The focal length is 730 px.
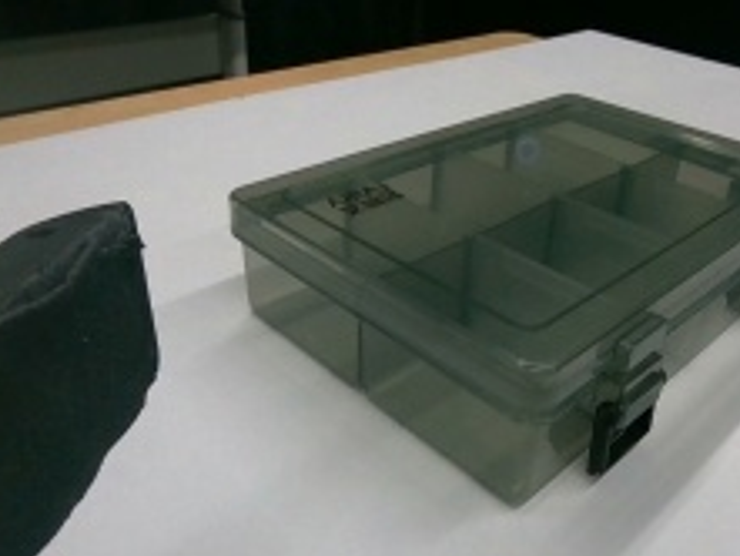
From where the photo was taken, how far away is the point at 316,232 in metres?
0.23

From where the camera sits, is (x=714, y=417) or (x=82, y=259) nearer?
(x=82, y=259)

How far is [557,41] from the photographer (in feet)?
2.21

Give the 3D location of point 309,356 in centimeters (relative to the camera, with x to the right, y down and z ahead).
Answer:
(-1.9, 2.6, 24.9)

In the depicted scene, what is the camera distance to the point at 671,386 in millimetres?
235

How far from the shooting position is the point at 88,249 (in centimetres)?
8.3

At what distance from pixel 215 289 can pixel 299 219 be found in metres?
0.06

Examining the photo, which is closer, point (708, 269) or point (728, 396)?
point (708, 269)

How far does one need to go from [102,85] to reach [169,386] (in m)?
1.87

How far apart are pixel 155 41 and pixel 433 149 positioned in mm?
1851

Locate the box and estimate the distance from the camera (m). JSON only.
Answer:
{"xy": [537, 276], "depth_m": 0.214}

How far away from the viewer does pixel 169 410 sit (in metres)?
0.23

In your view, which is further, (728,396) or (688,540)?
(728,396)

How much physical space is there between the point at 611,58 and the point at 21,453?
0.64m

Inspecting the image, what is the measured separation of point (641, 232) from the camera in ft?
0.79

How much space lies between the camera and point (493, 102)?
501mm

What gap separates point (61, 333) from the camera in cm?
7.7

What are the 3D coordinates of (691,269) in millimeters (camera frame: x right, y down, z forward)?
(96, -2, 207)
